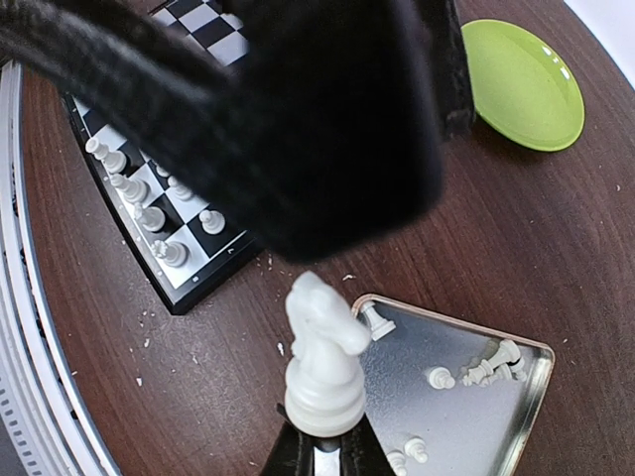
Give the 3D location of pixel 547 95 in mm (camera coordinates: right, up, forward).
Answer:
(221, 138, 261)

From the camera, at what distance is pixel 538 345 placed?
0.213 m

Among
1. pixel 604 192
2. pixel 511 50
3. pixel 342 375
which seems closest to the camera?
pixel 342 375

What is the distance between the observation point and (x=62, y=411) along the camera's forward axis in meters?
0.206

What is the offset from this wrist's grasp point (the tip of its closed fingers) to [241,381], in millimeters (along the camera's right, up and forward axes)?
(-59, -48, 126)

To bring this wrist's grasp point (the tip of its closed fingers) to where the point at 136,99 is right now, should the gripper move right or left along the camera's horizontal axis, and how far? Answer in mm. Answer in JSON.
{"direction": "left", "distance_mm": 20}

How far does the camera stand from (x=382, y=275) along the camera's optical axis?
0.234 m

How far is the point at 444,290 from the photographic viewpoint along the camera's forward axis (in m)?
0.232

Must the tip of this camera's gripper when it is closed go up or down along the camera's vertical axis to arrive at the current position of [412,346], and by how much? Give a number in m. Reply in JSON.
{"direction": "down", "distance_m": 0.024}

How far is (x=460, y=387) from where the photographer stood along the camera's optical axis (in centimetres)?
21.7

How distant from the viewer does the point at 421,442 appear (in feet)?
0.677

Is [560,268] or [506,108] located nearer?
[560,268]

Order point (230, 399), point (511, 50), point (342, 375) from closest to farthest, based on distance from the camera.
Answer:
point (342, 375), point (230, 399), point (511, 50)

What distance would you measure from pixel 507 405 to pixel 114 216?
0.338 meters

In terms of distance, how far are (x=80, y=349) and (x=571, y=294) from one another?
0.415m

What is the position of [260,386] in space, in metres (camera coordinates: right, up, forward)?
(-0.044, -0.106, 0.218)

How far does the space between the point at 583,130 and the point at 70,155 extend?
1.668 ft

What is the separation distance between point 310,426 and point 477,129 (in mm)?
270

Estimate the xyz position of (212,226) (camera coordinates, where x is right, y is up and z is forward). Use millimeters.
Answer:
(-74, 6, 221)

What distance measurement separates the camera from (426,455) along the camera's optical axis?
0.673 feet

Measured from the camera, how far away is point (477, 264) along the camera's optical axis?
0.236m

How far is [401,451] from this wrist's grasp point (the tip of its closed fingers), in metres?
0.164

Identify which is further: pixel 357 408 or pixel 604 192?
pixel 604 192

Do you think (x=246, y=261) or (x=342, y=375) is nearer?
(x=342, y=375)

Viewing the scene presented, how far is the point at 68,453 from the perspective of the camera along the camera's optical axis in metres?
0.198

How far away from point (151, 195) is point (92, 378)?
159 mm

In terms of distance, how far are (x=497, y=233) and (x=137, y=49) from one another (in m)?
0.265
